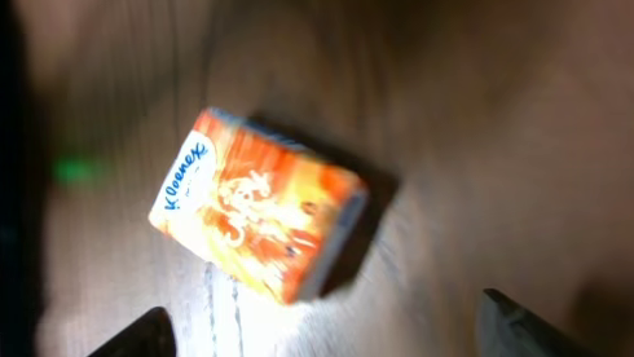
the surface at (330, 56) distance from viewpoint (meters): 0.181
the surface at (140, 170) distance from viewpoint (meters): 0.212
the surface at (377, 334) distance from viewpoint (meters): 0.156
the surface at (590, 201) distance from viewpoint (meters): 0.135
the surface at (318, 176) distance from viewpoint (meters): 0.148
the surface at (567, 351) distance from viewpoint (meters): 0.067
